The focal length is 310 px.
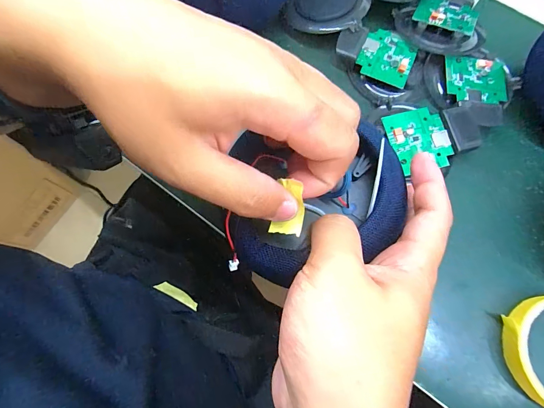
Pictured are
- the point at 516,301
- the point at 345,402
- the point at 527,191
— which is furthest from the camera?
the point at 527,191

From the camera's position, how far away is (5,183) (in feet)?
2.669

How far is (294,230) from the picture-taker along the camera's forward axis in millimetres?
180

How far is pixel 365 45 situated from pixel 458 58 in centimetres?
9.0

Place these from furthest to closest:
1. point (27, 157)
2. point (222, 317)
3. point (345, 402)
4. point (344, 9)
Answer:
point (27, 157), point (222, 317), point (344, 9), point (345, 402)

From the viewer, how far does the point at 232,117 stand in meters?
0.131

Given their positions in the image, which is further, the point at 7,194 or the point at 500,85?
the point at 7,194

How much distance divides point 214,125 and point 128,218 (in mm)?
350

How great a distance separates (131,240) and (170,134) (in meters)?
0.327

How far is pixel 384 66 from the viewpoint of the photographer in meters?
0.316

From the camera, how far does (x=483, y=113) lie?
292 mm

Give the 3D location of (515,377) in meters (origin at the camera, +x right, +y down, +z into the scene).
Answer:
(0.190, 0.135, 0.246)

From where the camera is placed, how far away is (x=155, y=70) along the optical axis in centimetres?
12.8

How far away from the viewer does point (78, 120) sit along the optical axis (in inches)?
8.70

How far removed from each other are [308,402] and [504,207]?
26.8 cm

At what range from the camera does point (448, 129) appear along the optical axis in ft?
0.945

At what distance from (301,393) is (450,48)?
33.9cm

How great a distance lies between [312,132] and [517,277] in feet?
0.838

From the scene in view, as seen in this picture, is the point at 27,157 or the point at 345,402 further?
the point at 27,157

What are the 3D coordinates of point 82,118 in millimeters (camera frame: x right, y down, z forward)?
(-134, -61, 222)

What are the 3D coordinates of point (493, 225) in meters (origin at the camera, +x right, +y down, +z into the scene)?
(0.201, 0.019, 0.286)

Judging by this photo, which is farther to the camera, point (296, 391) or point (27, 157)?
point (27, 157)

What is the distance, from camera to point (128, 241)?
0.415 metres
